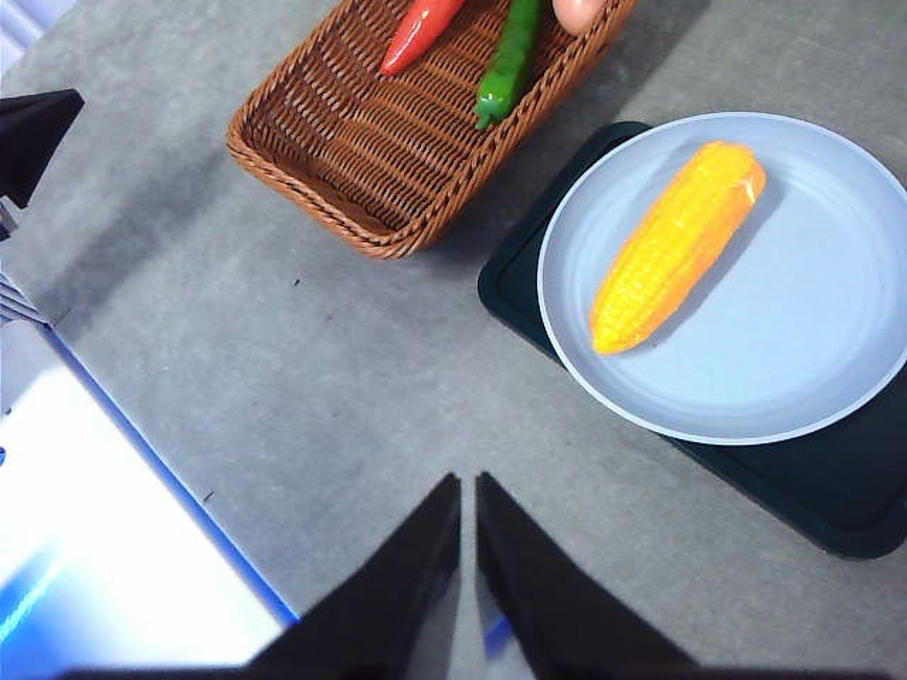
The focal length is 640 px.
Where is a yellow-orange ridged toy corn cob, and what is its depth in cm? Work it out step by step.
Pixel: (678, 245)
Opposite edges: (595, 350), (746, 149)
Span in the image = √((746 - 595)² + (350 - 149)²) = 251 px
Real span ≈ 13.5 cm
Distance = focal length · real span / span in the image = 640 · 13.5 / 251 = 34.4 cm
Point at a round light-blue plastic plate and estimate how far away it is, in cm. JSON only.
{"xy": [808, 354], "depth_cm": 33.6}
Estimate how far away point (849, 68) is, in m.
0.404
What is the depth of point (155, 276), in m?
0.506
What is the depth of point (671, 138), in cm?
38.9
